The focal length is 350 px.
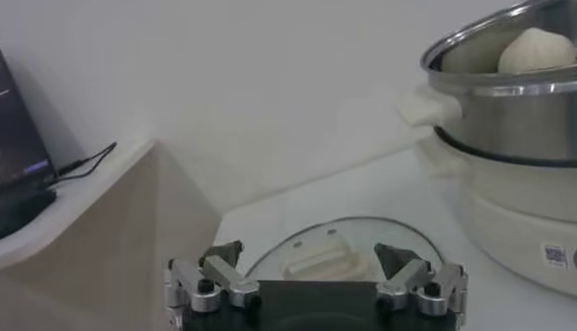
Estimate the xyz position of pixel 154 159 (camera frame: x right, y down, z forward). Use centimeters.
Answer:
(-27.6, -1.3, 71.2)

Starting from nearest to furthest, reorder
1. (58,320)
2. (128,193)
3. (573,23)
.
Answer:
(573,23) → (128,193) → (58,320)

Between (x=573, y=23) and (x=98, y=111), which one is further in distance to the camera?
(x=98, y=111)

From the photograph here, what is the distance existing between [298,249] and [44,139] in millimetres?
588

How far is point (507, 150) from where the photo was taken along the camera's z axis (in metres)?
0.272

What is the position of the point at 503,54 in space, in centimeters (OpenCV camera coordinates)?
(25.9, -13.3, 40.5)

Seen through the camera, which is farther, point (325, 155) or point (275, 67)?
point (325, 155)

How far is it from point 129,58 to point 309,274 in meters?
0.513

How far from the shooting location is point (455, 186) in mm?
508

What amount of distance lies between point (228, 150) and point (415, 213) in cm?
37.9

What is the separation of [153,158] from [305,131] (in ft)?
1.044

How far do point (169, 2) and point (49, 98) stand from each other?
1.032 ft

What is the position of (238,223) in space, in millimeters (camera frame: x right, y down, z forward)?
(-96, 113, 667)

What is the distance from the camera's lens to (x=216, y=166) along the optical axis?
711mm

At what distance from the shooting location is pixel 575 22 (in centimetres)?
38.6

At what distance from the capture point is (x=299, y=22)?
1.948 feet

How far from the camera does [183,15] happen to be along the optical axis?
60.3 centimetres

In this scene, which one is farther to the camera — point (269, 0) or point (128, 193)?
point (128, 193)

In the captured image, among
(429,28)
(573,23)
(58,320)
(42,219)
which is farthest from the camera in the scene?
(58,320)

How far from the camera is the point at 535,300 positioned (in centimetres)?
31.9

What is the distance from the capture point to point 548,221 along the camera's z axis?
280mm

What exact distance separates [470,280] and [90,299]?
0.876 m

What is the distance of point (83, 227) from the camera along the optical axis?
783 mm
